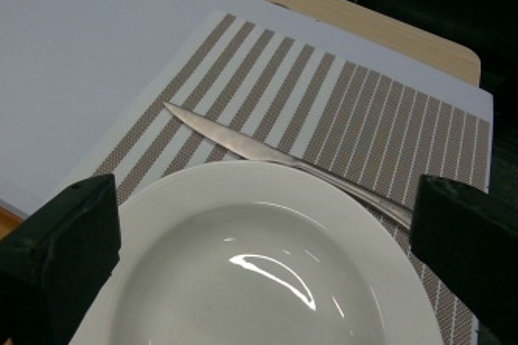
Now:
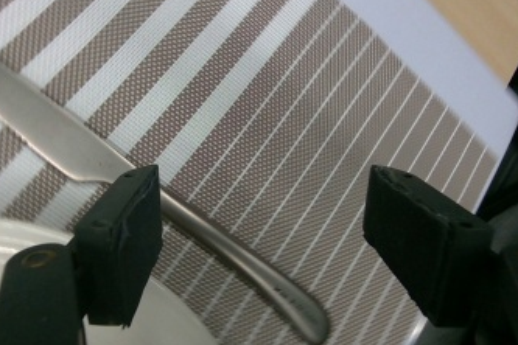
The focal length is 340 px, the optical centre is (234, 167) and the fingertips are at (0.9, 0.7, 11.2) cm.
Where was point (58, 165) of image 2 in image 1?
[246, 156]
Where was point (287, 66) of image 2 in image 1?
[340, 97]
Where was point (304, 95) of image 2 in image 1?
[355, 109]
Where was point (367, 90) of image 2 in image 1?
[389, 102]
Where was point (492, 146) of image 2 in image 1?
[482, 117]
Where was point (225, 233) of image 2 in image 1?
[342, 179]
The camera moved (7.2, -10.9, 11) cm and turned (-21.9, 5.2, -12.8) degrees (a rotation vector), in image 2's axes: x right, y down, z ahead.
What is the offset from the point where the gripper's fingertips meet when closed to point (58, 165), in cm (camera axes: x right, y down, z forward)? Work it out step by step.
Same point in image 1: (246, 156)
Lens distortion: small
With the camera's turn undone = (246, 156) rotated by (21.9, -5.2, 12.8) degrees = (233, 18)
Disparity in x = 233 - 58 = 175 px
Pixels from centre = 233 - 234 = -1 px
Depth = (focal length × move right - pixels from centre × move ahead) / disparity = (340 × 7.2 - (-1) × 11) / 175 = (2448 - (-11)) / 175 = 2459 / 175 = 14.1 cm
Right of the camera = (x - centre x) × depth / focal length = (58 - 234) × 14.1 / 340 = -7.3 cm
Down from the camera = (y - centre y) × depth / focal length = (165 - 167) × 14.1 / 340 = -0.1 cm
Offset = (right, down, depth) - fingertips = (-7.3, -0.1, 14.1) - (0.9, 0.7, 11.2) = (-8.2, -0.8, 2.9) cm
Is that point where the fingertips would close? no
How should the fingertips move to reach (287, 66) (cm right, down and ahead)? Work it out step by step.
Same point in image 1: (340, 97)
Lens distortion: small
With the camera's turn undone = (340, 97) rotated by (21.9, -5.2, 12.8) degrees = (350, -25)
Disparity in y = -25 - 66 = -91 px
Pixels from centre = -25 - 167 = -192 px
Depth = (focal length × move down - pixels from centre × move ahead) / disparity = (340 × (-10.9) - (-192) × 11) / (-91) = (-3706 - (-2112)) / (-91) = -1594 / (-91) = 17.5 cm
Right of the camera = (x - centre x) × depth / focal length = (287 - 234) × 17.5 / 340 = 2.7 cm
Down from the camera = (y - centre y) × depth / focal length = (66 - 167) × 17.5 / 340 = -5.2 cm
Offset = (right, down, depth) - fingertips = (2.7, -5.2, 17.5) - (0.9, 0.7, 11.2) = (1.8, -5.9, 6.3) cm
Is that point where the fingertips would close? no
